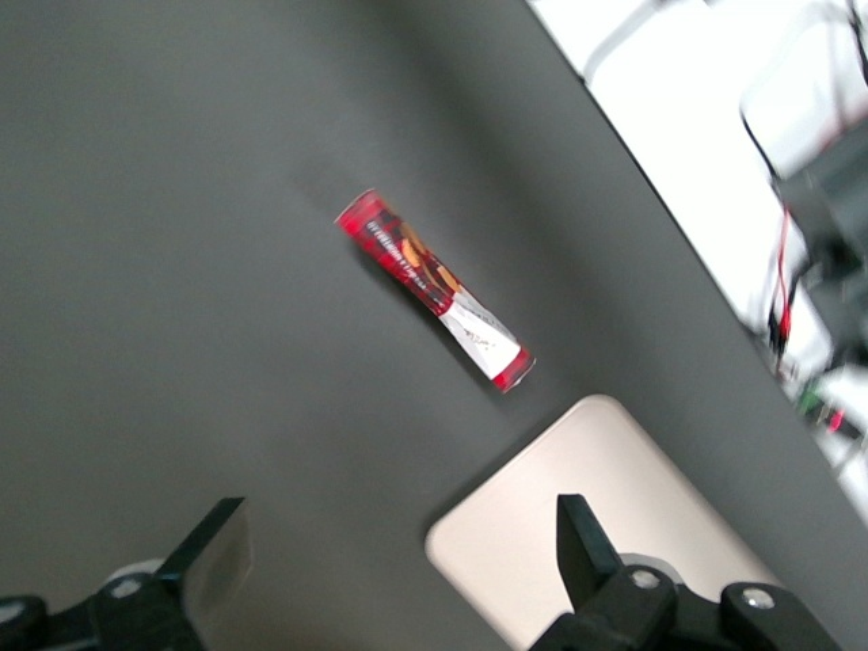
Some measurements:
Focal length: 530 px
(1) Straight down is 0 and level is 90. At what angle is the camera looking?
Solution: Roughly 7 degrees
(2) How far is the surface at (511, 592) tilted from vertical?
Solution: Roughly 90 degrees
